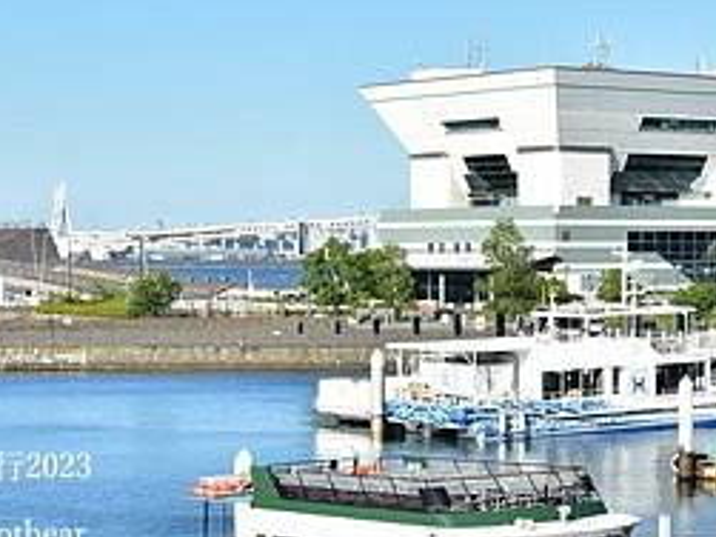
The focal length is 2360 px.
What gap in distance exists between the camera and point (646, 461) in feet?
228

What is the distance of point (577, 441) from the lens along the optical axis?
7661 centimetres

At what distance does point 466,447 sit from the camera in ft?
248

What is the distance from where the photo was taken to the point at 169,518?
182 feet

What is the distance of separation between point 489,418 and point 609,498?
18168 millimetres

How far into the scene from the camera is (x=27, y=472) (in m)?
66.2

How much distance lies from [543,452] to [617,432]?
6.18 m

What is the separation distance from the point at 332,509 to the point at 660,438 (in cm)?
4334

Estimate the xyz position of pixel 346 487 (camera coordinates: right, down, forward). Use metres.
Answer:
(-0.17, 3.29, 35.51)

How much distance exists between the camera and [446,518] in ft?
109

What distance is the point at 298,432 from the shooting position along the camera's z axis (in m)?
79.6

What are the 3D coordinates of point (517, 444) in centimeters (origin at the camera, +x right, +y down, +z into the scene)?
(514, 565, 7587)

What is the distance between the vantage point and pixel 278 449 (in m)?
72.5

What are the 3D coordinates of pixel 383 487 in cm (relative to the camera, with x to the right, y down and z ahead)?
(38, 323, 3487)

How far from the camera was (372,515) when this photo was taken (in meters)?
34.4
